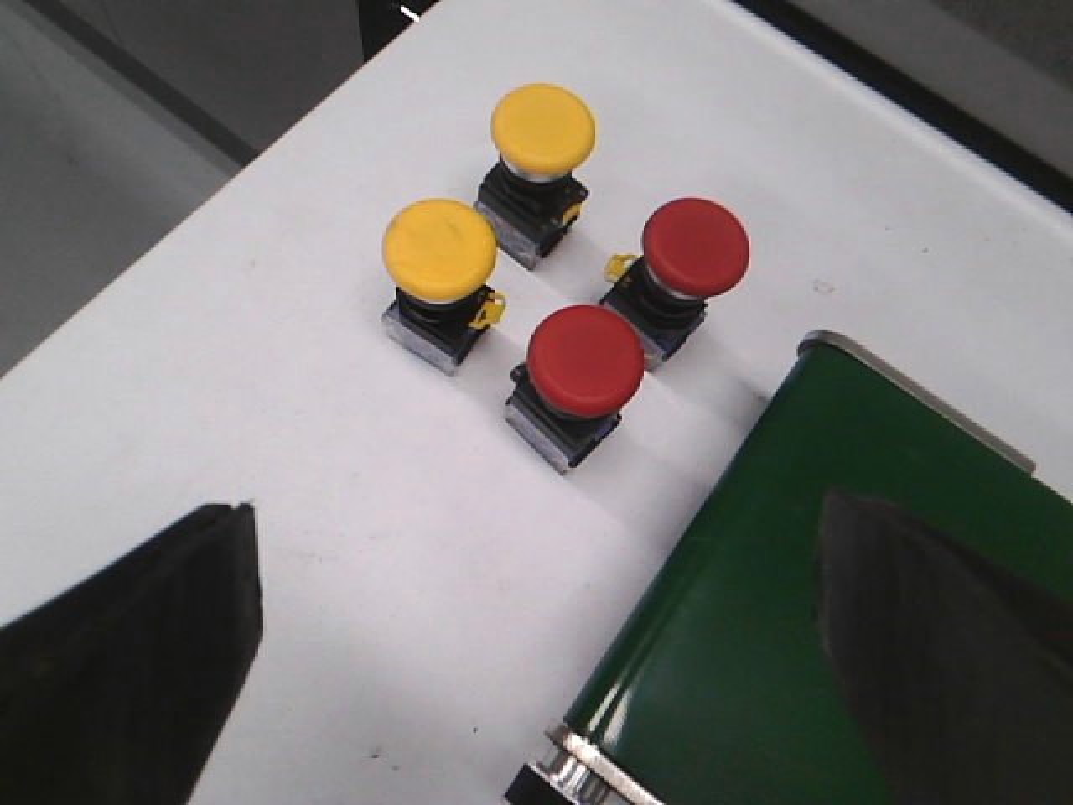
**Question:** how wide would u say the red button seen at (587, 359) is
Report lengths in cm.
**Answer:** 3.7 centimeters

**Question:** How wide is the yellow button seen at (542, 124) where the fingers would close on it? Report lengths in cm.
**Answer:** 3.7 centimeters

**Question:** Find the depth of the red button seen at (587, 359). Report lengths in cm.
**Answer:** 26.1 centimeters

